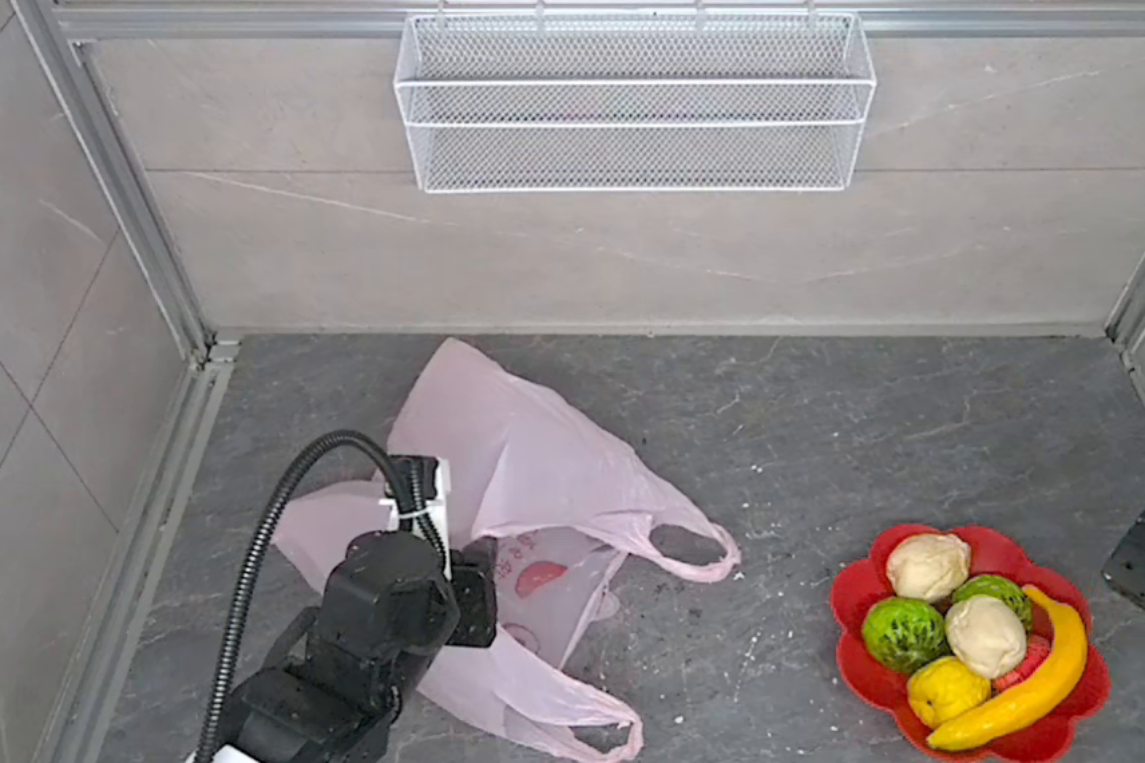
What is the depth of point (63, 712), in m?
0.971
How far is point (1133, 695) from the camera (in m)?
0.933
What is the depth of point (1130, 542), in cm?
73.5
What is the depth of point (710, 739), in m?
0.904
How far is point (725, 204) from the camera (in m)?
1.136
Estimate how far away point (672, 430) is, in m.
1.138
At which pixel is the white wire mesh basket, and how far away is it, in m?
(491, 117), 0.955 m
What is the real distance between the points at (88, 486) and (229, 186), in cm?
36.2
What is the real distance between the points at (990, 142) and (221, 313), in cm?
94.2
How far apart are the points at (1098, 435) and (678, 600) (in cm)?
54.5
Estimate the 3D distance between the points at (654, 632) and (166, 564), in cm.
51.8
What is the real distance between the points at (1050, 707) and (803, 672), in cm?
22.0
